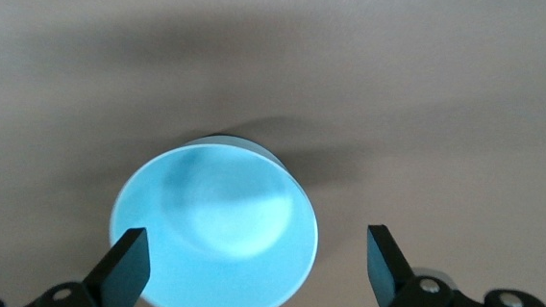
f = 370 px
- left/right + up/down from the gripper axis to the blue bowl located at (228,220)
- 27mm left and 38mm down
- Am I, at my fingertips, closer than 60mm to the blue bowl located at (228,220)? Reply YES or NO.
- NO
